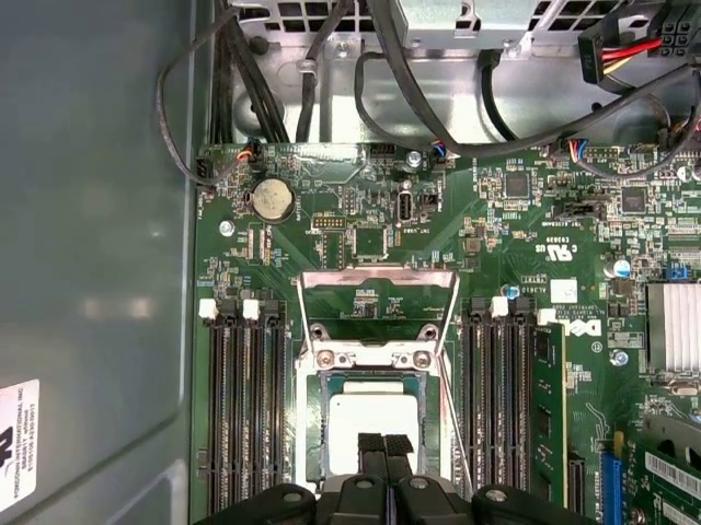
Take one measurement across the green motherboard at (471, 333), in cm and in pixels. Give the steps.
Physical size: about 22.7 cm
Edges: (194, 332), (668, 335)
Size in pixels = sqrt((668 - 194)^2 + (335 - 332)^2) = 474 px
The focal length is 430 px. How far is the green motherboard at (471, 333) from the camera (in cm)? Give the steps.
Distance = focal length * physical size / size in pixels = 430 * 22.7 / 474 = 20.6 cm
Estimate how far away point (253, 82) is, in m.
0.232
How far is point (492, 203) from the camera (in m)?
0.218
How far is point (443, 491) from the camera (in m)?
0.102
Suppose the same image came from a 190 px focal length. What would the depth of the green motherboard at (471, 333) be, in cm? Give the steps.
Distance = focal length * physical size / size in pixels = 190 * 22.7 / 474 = 9.1 cm
